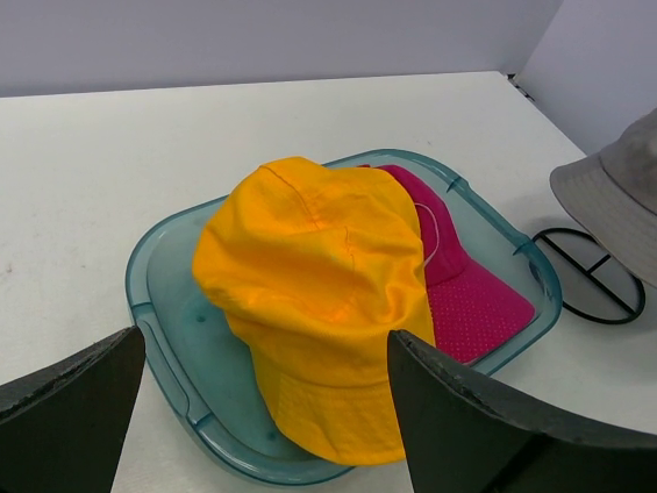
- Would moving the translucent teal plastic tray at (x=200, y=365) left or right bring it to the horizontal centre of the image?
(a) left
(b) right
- (b)
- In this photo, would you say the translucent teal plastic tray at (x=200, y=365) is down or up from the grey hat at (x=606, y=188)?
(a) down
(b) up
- (a)
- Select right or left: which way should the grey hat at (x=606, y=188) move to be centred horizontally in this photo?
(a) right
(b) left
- (b)
